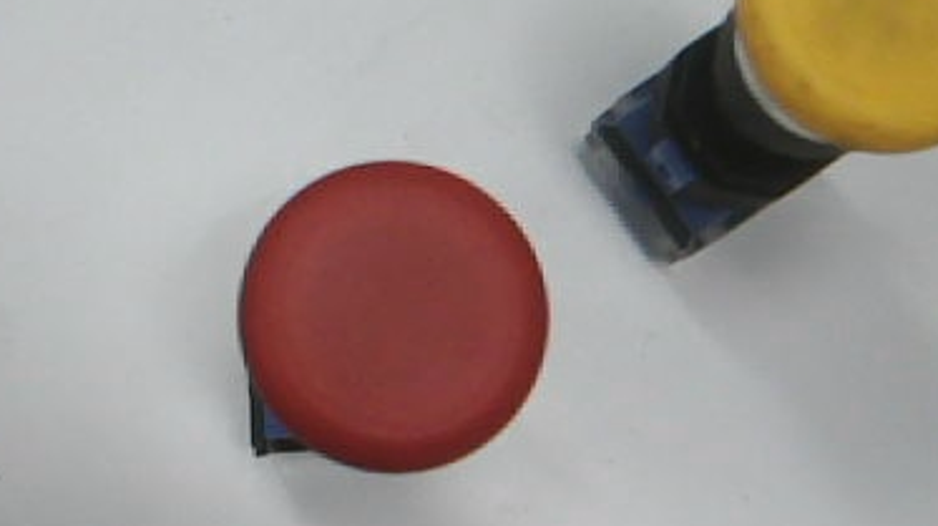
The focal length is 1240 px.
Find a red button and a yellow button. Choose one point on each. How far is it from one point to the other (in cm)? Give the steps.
Red button: pixel (393, 305), depth ≈ 14.7 cm
Yellow button: pixel (883, 8), depth ≈ 15.7 cm
Difference in the image plane ≈ 7.2 cm
Depth difference = 15.7 − 14.7 = 1.0 cm
Total distance = √(difference in the image plane² + depth difference²) = √(7.2² + 1.0²) = 7.3 cm
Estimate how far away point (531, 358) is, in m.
0.15
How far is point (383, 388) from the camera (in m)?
0.15
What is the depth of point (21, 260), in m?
0.22
